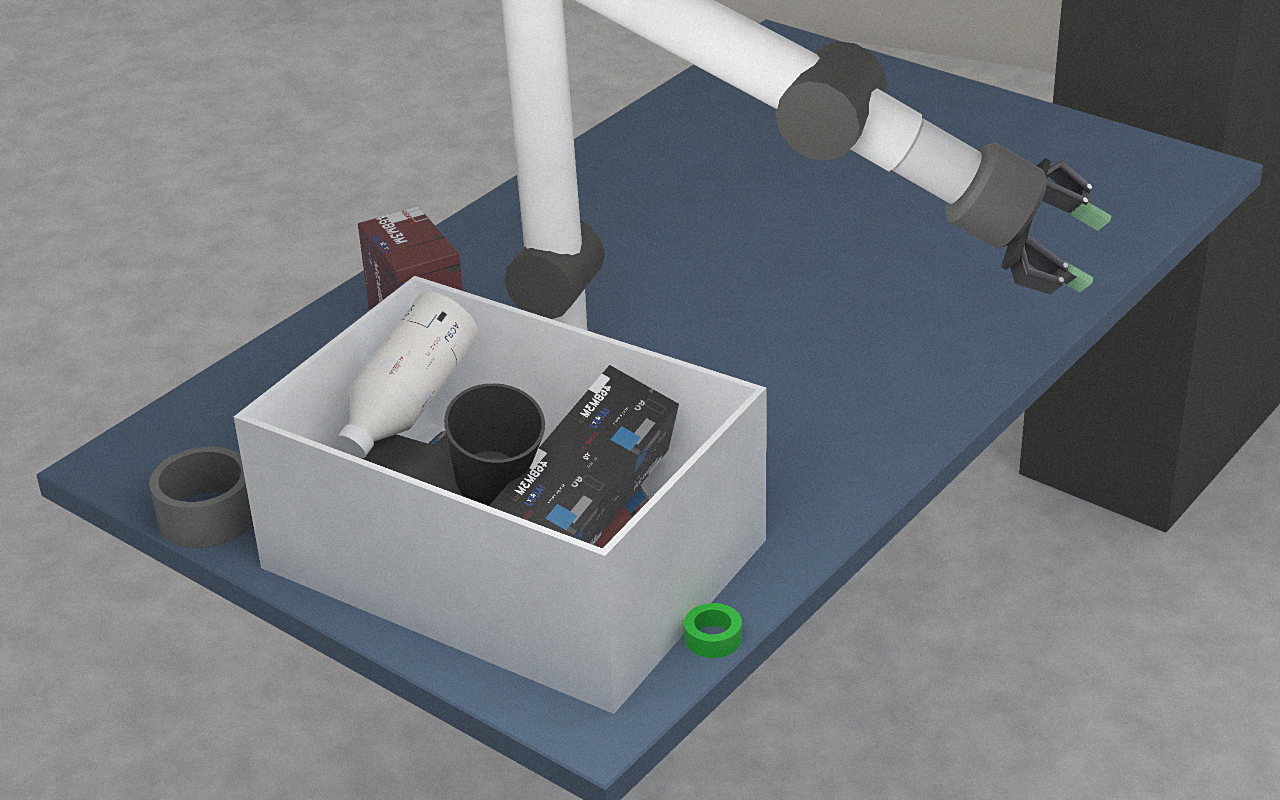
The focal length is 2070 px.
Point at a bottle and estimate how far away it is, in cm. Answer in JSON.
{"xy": [407, 371], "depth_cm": 181.4}
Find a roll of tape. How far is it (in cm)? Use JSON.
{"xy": [201, 515], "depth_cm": 189.1}
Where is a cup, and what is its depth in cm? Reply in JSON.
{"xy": [492, 435], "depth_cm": 178.5}
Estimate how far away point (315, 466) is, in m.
1.761
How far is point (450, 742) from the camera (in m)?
2.826
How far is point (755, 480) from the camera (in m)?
1.834
